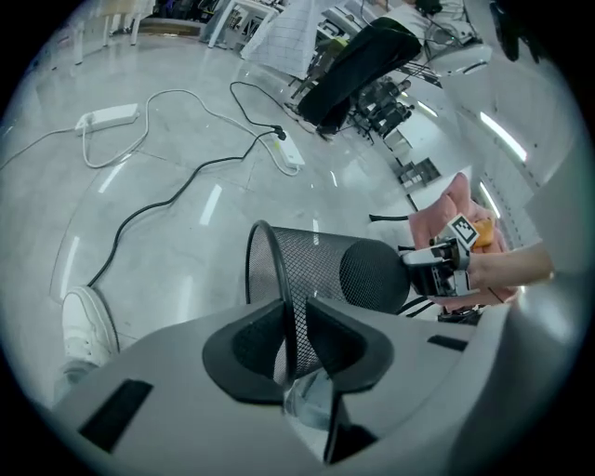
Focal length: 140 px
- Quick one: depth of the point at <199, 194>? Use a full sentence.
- The point at <199, 194> lies at roughly 298 mm from the camera.
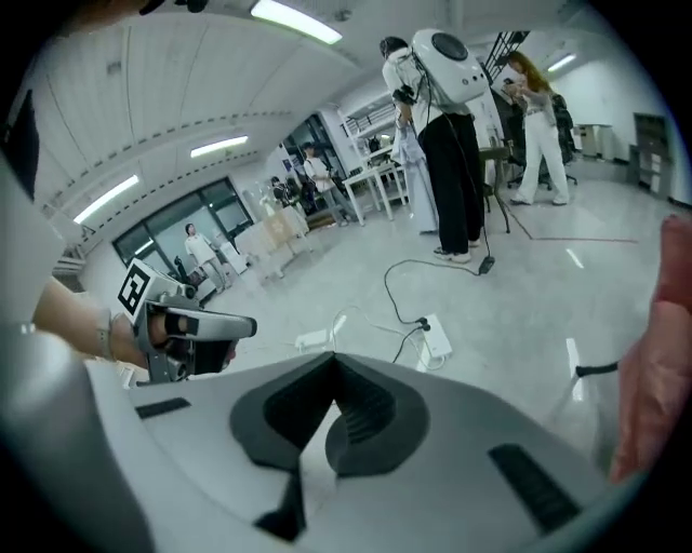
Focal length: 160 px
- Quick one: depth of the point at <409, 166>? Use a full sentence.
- The point at <409, 166> lies at roughly 1203 mm from the camera.
